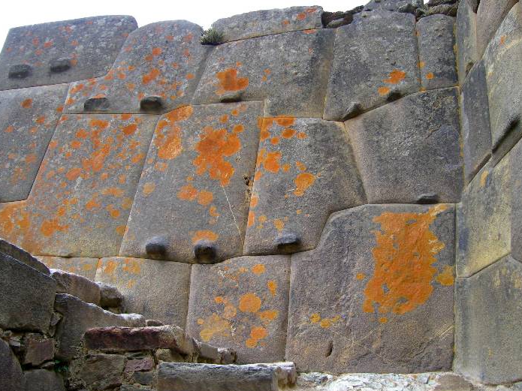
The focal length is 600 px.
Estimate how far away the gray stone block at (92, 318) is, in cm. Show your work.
Opposite edges: (58, 324), (144, 324)
Physical size ~ 34.2 cm
Size in the image = 144 - 58 = 86 px
Distance = focal length * physical size / size in the image = 600 * 34.2 / 86 = 238.6 cm
